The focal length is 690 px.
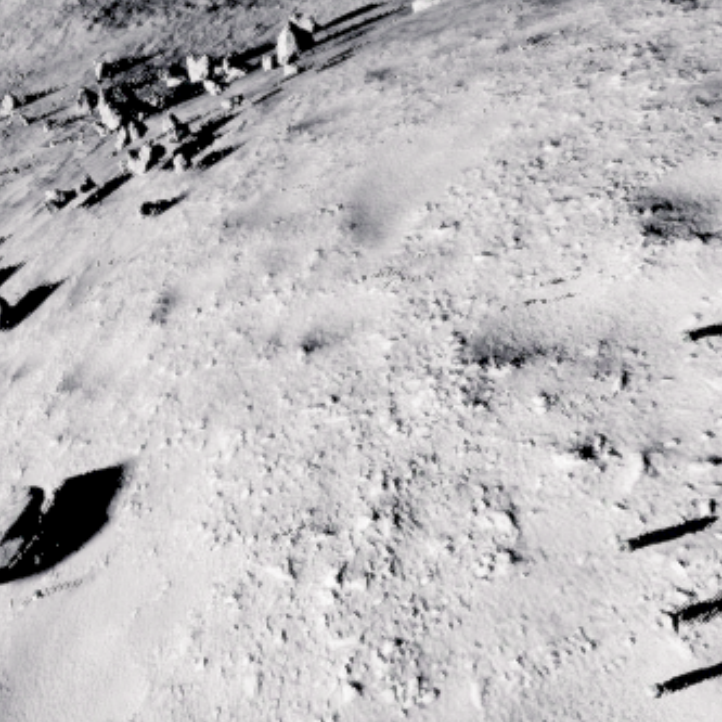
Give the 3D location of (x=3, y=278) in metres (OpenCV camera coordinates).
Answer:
(-5.41, -1.16, 10.72)

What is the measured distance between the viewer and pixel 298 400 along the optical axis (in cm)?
405

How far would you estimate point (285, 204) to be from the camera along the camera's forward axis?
654 cm

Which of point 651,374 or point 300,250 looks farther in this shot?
point 300,250

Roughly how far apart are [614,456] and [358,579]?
111 centimetres

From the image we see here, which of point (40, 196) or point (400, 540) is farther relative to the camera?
point (40, 196)

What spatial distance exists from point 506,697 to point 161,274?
572 centimetres

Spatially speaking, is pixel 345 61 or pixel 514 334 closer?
pixel 514 334

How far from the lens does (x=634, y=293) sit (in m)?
3.26

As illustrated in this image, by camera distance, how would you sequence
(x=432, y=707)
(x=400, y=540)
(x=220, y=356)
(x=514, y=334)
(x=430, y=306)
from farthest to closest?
(x=220, y=356) → (x=430, y=306) → (x=514, y=334) → (x=400, y=540) → (x=432, y=707)

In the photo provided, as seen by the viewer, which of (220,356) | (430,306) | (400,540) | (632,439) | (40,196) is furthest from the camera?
(40,196)

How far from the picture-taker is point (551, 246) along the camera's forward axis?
12.8ft

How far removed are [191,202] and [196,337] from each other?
3283 mm

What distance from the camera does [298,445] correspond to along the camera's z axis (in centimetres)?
371

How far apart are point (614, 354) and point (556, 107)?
2.84m

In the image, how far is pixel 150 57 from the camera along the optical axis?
50785 millimetres

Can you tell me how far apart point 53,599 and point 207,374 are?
1.82 m

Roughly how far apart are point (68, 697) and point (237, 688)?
108cm

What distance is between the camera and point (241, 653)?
2768 millimetres

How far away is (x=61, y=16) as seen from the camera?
77125 mm

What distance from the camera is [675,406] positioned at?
2.65m

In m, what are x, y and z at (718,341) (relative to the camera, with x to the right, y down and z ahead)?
(1.39, -0.05, 2.79)

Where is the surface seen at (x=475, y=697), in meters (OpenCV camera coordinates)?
(0.38, 1.10, 2.12)
